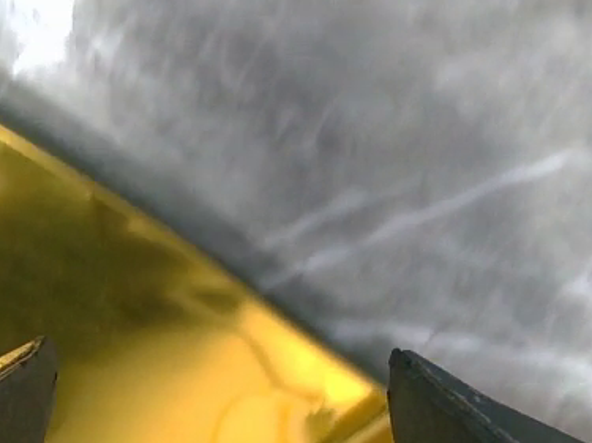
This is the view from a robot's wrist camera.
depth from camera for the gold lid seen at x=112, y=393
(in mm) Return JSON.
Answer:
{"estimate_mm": 189}
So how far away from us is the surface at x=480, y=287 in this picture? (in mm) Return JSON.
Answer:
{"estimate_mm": 178}
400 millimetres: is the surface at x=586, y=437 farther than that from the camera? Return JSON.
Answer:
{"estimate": false}
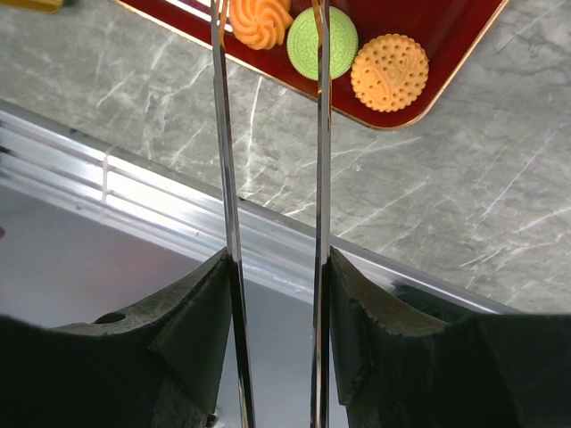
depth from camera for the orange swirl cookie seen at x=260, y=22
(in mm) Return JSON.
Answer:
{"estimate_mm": 214}
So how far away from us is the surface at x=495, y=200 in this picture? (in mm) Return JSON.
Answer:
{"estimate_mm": 280}
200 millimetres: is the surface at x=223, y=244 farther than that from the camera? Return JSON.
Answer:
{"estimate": true}
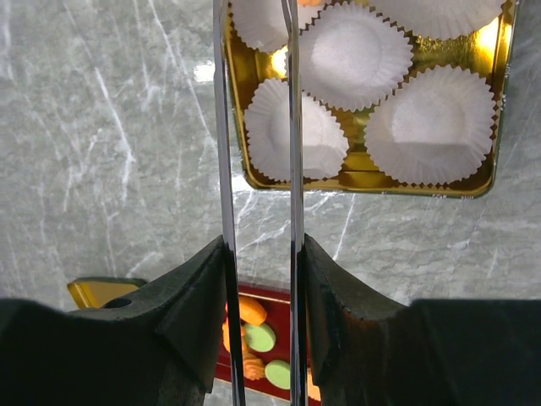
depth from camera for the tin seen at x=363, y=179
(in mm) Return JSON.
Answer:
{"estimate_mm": 244}
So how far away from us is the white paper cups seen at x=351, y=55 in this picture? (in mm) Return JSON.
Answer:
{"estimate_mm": 219}
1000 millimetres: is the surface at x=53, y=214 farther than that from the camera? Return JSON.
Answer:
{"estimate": false}
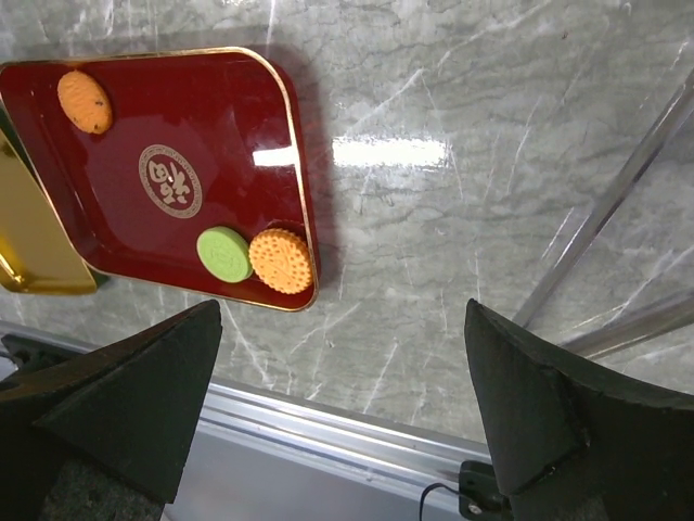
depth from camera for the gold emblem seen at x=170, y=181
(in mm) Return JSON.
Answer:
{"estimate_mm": 302}
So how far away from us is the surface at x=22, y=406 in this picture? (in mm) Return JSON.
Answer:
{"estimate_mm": 64}
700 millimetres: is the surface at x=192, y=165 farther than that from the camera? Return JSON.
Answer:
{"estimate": false}
